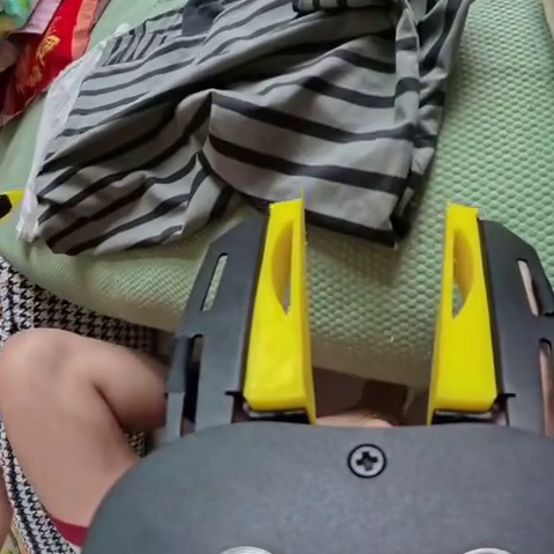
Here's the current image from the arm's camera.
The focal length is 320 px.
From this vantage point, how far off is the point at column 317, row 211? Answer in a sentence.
Along the camera's viewing axis, the point at column 317, row 211 is 24.4 cm out.
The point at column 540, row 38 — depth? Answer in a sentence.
The scene depth at the point at column 540, row 38 is 16.4 cm.
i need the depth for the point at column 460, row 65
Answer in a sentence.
The range from the camera to the point at column 460, row 65 is 20.6 cm.
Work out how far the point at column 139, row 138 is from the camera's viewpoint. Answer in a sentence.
The range from the camera to the point at column 139, row 138 is 37.7 cm.
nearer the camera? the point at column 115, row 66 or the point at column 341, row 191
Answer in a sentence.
Comparing the point at column 115, row 66 and the point at column 341, row 191, the smaller distance from the camera belongs to the point at column 341, row 191.
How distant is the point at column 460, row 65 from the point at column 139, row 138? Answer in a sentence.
From the point at column 139, row 138 to the point at column 460, row 65 it is 37.5 cm.
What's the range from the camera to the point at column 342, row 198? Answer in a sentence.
The depth of the point at column 342, row 198 is 23.4 cm.
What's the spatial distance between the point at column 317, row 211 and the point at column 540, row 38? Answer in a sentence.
The 3D distance between the point at column 317, row 211 and the point at column 540, row 38 comes to 26.1 cm.
